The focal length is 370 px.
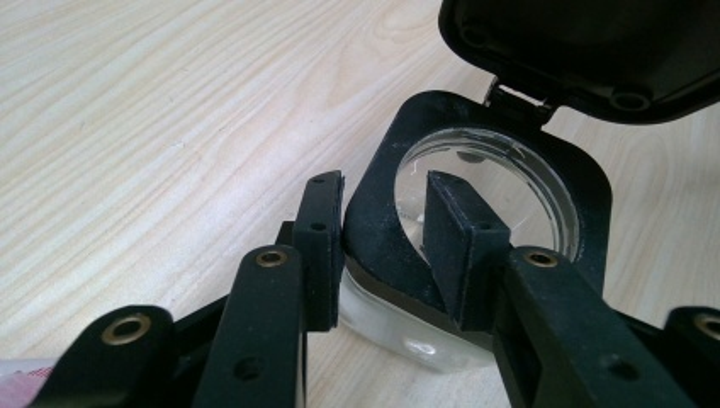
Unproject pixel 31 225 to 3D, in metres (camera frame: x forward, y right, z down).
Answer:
(0.167, -0.150, 0.010)

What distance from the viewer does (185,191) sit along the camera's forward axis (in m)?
0.185

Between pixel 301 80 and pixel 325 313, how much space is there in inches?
7.19

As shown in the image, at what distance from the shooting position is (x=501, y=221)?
0.265ft

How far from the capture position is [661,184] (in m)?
0.231

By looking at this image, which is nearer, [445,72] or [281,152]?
[281,152]

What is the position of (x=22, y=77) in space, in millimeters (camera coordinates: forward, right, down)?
(204, -187, -70)

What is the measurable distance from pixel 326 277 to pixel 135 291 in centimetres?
12.3

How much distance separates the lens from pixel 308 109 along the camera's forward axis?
0.724ft

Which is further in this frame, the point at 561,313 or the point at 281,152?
the point at 281,152

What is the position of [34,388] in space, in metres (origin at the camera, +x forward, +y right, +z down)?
(0.138, -0.122, 0.070)

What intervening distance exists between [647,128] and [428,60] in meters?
0.160

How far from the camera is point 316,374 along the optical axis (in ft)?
0.504

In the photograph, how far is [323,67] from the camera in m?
0.239

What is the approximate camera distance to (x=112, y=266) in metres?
0.164

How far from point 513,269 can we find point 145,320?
6.6 centimetres

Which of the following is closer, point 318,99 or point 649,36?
point 649,36

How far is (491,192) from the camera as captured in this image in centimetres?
20.7

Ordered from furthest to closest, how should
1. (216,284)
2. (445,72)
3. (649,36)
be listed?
(445,72) > (216,284) > (649,36)

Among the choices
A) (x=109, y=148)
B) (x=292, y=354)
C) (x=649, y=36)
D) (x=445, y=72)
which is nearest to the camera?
(x=292, y=354)

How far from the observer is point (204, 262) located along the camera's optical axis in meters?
0.170

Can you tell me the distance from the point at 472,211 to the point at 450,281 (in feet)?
0.056

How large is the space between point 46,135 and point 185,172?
0.075 metres
